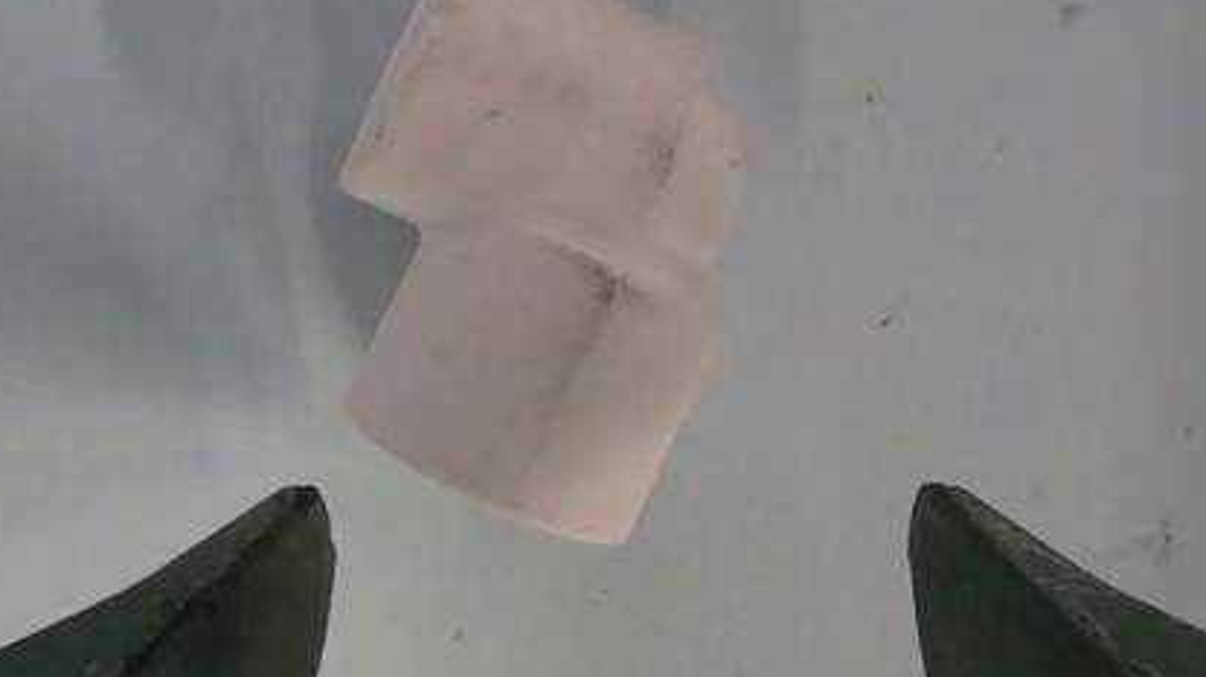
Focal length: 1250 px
What's the grasp width for the white fitting at (550,140)? Answer in a sentence.
Answer:
To fit around the white fitting at (550,140), the fingers should spread 4.3 cm.
Say the depth of the white fitting at (550,140). Answer in a sentence.
Answer:
The depth of the white fitting at (550,140) is 13.1 cm.
